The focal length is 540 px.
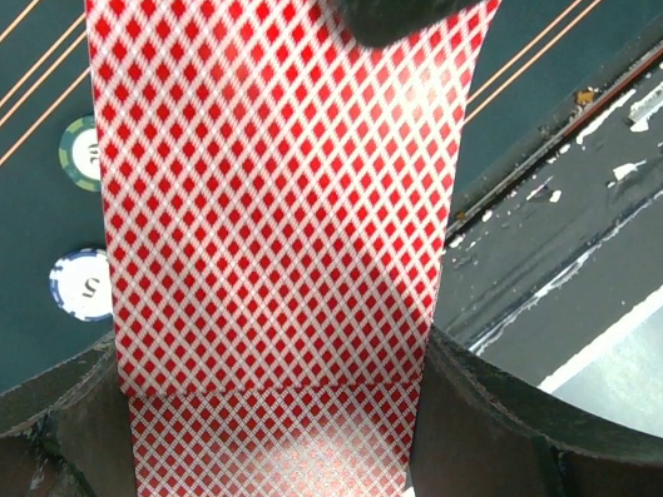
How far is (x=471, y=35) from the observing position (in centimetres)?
9.0

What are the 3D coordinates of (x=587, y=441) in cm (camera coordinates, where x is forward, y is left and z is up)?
(7.0, -3.2, -2.4)

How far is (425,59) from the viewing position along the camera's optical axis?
0.090 m

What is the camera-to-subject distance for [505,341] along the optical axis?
355 mm

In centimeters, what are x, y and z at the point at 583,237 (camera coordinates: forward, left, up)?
(34.7, -15.4, 0.7)

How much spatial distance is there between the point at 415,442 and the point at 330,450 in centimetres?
2.0

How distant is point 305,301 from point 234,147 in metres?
0.032

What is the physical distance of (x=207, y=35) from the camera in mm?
83

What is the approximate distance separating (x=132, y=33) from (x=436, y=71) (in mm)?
48

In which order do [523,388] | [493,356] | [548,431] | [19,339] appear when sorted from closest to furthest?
[548,431]
[523,388]
[19,339]
[493,356]

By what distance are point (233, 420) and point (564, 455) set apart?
0.068 metres

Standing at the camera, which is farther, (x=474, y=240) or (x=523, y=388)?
(x=474, y=240)

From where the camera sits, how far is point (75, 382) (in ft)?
0.288

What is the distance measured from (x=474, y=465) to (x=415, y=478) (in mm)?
40

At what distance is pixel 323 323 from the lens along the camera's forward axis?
0.107m

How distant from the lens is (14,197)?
281 mm

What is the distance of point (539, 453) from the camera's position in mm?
70

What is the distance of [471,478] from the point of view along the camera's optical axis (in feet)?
0.303

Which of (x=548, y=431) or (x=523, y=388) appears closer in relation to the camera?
(x=548, y=431)

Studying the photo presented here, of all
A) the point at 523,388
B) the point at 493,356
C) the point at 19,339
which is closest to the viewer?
the point at 523,388

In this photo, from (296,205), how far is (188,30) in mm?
34

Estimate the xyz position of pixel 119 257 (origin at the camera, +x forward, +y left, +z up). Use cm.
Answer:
(9.6, 3.9, -0.2)

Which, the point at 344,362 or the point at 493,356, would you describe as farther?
the point at 493,356
